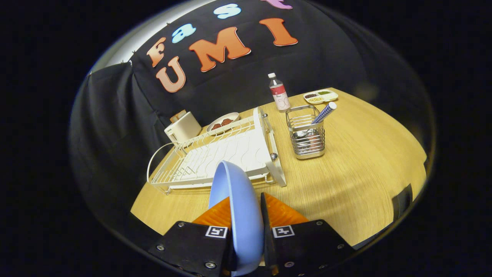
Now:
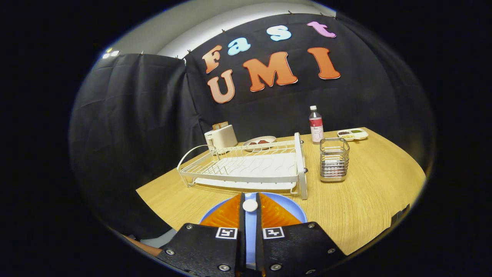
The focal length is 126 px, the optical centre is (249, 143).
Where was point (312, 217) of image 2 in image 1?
[297, 207]
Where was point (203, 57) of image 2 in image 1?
[148, 52]
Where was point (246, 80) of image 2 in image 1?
[195, 62]
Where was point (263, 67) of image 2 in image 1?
[211, 45]
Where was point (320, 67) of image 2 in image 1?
[274, 35]
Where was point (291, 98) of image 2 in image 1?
[246, 70]
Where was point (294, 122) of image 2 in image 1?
[254, 93]
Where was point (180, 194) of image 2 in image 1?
[165, 203]
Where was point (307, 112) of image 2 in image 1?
[266, 81]
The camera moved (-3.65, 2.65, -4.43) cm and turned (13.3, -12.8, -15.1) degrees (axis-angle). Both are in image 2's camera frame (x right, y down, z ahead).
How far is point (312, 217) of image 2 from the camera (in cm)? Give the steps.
In image 1: (297, 207)
Lens distortion: too large to triangulate
Depth by eye ≈ 17.9 cm
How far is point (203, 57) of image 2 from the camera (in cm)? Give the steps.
In image 1: (148, 52)
Lens distortion: too large to triangulate
Depth by eye ≈ 89.2 cm
